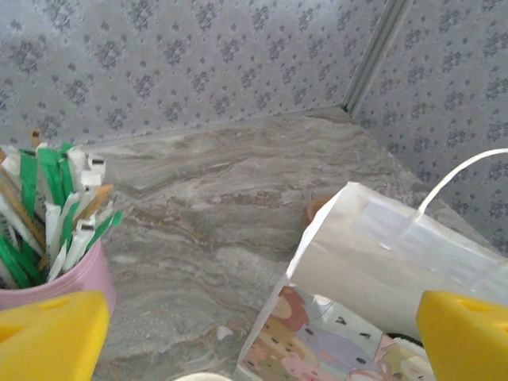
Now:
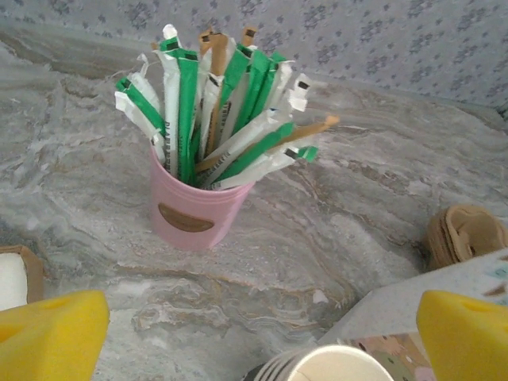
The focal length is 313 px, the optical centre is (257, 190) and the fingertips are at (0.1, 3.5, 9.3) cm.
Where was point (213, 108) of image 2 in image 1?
[17, 211]
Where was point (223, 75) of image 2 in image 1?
[19, 179]
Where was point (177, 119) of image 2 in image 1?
out of view
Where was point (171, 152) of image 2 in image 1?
out of view
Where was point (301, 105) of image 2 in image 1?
[96, 180]
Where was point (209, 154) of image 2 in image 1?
[45, 249]
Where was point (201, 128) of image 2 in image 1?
[20, 232]
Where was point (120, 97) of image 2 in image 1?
out of view
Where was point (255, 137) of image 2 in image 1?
[58, 224]
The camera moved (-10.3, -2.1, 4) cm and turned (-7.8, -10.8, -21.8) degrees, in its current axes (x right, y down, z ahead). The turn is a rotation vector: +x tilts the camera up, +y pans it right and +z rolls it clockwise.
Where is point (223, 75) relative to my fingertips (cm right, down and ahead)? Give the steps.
Same point in image 1: (19, 179)
Lens distortion: small
With the camera's turn undone = (19, 179) rotated by (7.8, 10.8, 21.8) degrees = (121, 70)
Disparity in x = 121 − 223 = -102 px
Pixels from centre = 121 − 257 = -136 px
Depth = (focal length × move right − pixels from centre × move ahead) / disparity = (313 × (-10.3) − (-136) × 4) / (-102) = (-3223.9 − (-544)) / (-102) = -2679.9 / (-102) = 26.3 cm
Right of the camera = (x − centre x) × depth / focal length = (223 − 257) × 26.3 / 313 = -2.9 cm
Down from the camera = (y − centre y) × depth / focal length = (75 − 190) × 26.3 / 313 = -9.7 cm
Offset = (right, down, depth) − fingertips = (-2.9, -9.7, 26.3) − (0.1, 3.5, 9.3) = (-3.0, -13.2, 17.0) cm
Would the fingertips close on that exact spot? no
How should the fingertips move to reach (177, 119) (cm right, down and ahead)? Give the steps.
Same point in image 1: out of view, so can't triangulate
Depth by eye ≈ 25.4 cm
Right of the camera = (x − centre x) × depth / focal length = (177 − 257) × 25.4 / 313 = -6.5 cm
Down from the camera = (y − centre y) × depth / focal length = (119 − 190) × 25.4 / 313 = -5.8 cm
Offset = (right, down, depth) − fingertips = (-6.5, -5.8, 25.4) − (0.1, 3.5, 9.3) = (-6.6, -9.3, 16.1) cm
Would the fingertips close on that exact spot? no
